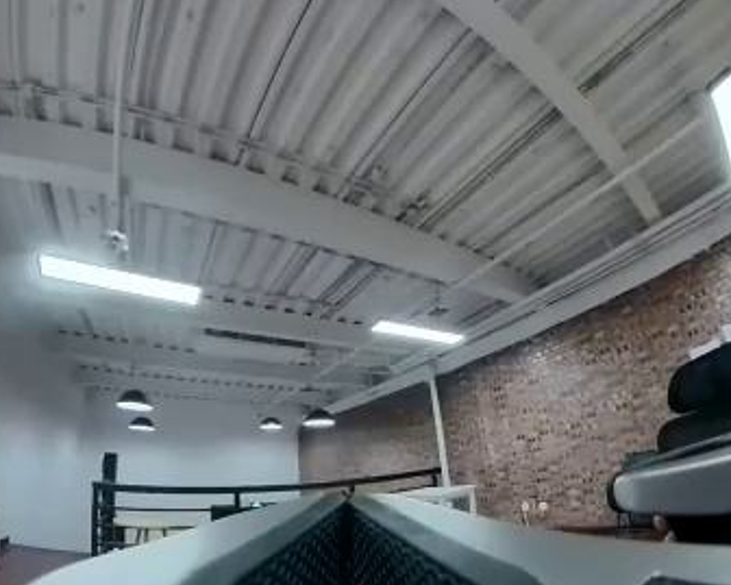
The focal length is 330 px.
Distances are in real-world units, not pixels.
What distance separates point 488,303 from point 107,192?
158.44 inches

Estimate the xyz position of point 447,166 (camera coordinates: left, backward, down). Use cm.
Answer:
(-56.5, -219.8, -88.1)

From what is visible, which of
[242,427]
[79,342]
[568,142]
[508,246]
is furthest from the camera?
[242,427]

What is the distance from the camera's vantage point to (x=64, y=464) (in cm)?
347.1

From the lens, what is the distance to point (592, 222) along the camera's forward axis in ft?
9.021

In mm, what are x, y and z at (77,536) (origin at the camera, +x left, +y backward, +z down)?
(4516, -3235, 3729)

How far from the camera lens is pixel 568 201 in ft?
8.281

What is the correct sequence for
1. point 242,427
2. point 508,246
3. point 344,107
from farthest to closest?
point 242,427 > point 508,246 > point 344,107

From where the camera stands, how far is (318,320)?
4.044 meters

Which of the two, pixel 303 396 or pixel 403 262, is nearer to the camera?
pixel 403 262

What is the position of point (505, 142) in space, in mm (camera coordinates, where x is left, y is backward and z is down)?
(-930, -2021, -1008)

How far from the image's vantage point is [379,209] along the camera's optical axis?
8.332 feet

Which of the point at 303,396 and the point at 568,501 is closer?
the point at 568,501

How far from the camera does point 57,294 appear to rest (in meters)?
2.426

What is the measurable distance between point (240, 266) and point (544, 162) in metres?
2.688

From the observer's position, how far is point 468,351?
4.511 meters

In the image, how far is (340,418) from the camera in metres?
6.249

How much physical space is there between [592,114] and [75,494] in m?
7.375

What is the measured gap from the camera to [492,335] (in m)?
4.253

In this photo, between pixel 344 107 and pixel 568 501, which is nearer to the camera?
pixel 344 107

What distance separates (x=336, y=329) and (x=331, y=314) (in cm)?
22.0

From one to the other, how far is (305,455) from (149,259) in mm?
4949

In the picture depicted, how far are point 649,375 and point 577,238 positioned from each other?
1555 mm
